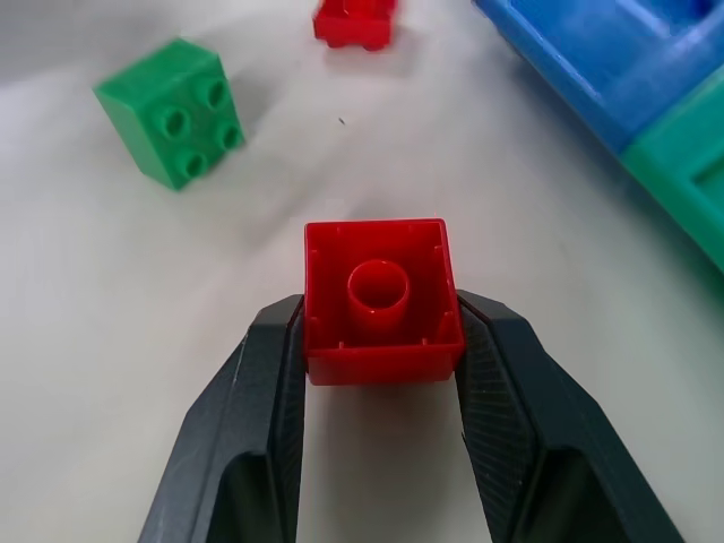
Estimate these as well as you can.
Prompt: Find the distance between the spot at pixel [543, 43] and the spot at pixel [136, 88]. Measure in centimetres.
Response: ~11.9 centimeters.

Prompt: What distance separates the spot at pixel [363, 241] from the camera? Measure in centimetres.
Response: ~9.5 centimeters.

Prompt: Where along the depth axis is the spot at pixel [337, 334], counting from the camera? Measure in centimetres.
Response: ~9.4 centimeters.

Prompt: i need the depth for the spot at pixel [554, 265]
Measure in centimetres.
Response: ~12.7 centimeters.

